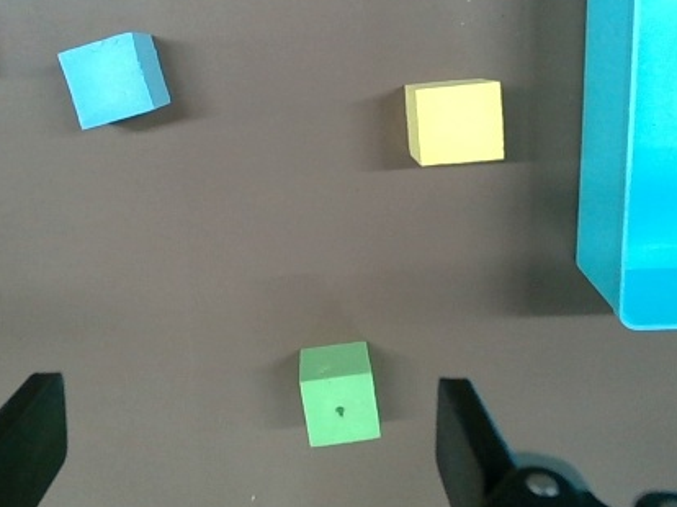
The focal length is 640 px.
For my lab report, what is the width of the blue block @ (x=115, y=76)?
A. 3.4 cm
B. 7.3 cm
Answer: B. 7.3 cm
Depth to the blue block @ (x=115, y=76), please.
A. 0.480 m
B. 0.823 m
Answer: A. 0.480 m
